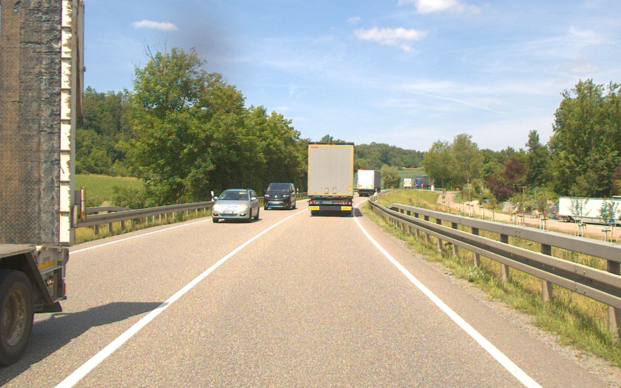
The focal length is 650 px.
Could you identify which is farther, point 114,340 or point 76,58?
point 76,58

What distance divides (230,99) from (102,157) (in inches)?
1919

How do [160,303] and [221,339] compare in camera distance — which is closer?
[221,339]

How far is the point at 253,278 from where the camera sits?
1142 cm

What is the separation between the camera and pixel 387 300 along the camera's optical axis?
9.28 metres

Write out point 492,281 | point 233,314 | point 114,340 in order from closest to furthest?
point 114,340 < point 233,314 < point 492,281

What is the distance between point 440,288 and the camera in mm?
10437

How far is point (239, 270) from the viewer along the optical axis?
1238cm

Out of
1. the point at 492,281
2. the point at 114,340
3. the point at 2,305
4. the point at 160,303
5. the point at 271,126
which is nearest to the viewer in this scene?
the point at 2,305

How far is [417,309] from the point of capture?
28.3 ft

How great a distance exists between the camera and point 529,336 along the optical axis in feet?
23.0

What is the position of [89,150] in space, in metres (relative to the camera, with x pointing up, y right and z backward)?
(0.47, -2.51, -7.50)

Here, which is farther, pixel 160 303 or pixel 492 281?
pixel 492 281

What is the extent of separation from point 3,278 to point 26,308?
1.20 feet

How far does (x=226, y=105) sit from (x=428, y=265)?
4420 cm

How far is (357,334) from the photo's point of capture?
7075 mm

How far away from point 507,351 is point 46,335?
4437mm

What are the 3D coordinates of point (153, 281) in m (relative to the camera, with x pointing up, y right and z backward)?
(-1.38, -2.60, -10.88)

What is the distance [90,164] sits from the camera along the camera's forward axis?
7.52 metres

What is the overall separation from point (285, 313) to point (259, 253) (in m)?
7.72

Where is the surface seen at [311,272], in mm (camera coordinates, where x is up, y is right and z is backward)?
(-1403, 21, -12295)

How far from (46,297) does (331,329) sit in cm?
295

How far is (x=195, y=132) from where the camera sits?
51.2m
